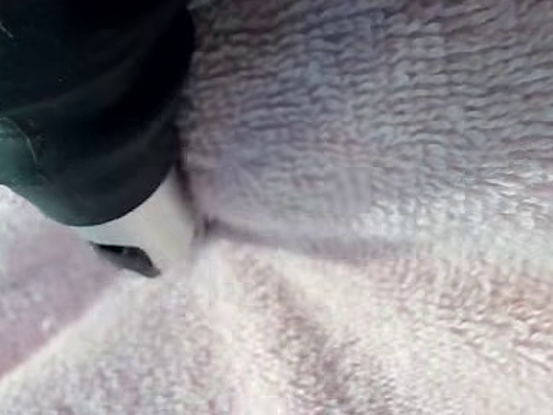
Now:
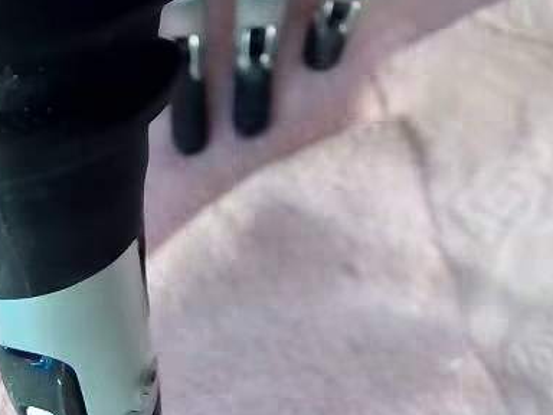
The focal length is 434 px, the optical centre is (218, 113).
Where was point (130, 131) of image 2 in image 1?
on the gripper
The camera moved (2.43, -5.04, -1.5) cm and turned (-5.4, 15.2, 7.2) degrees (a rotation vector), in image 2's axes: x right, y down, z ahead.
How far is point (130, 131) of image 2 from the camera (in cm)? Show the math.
Same point in image 1: it moves with the camera, so can't triangulate
Depth by eye ~ 6.4 cm
